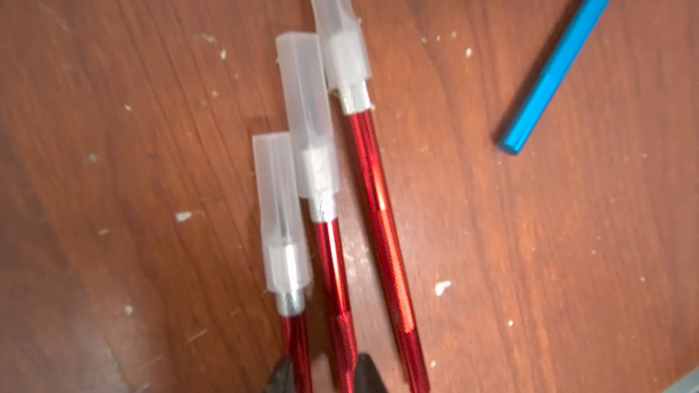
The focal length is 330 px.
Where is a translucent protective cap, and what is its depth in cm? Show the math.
Location: (280, 206)
Endpoints: (260, 227), (302, 221)
Apparent size = √((302 - 260)² + (227 - 221)²) = 42 px
Actual size ≈ 1.2 cm
Distance = focal length · actual size / apparent size = 330 · 1.2 / 42 = 9.4 cm
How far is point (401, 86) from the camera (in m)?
0.109
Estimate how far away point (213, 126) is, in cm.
9.4
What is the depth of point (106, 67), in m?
0.085
